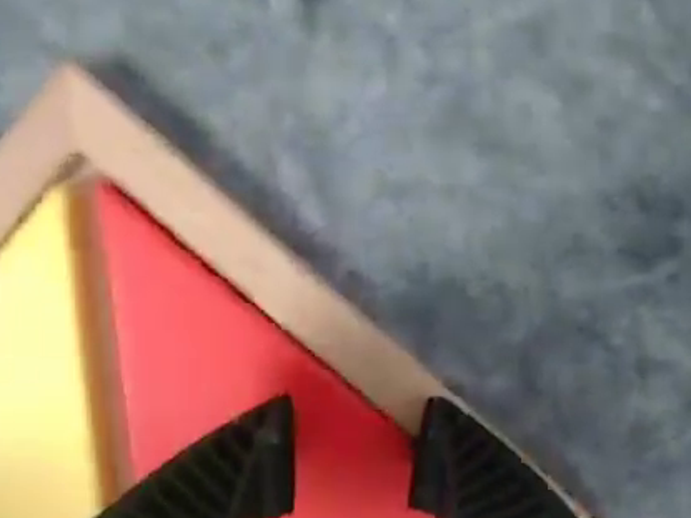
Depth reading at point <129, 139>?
about 119 millimetres

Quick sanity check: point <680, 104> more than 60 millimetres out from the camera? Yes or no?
yes

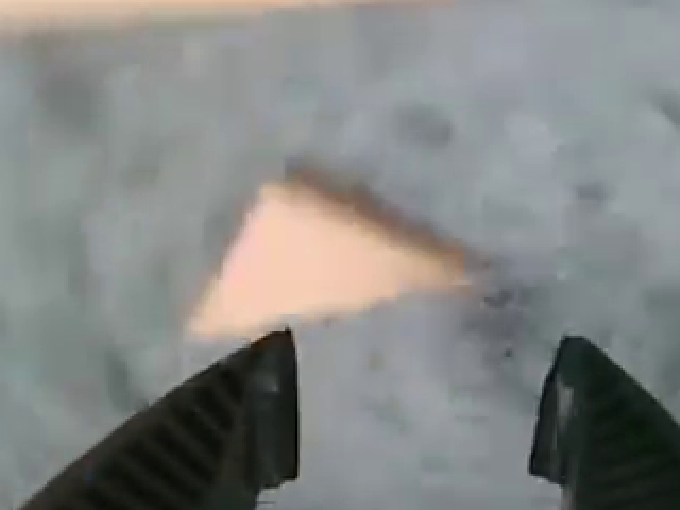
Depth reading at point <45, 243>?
about 156 millimetres

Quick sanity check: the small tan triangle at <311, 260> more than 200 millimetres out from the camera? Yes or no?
no

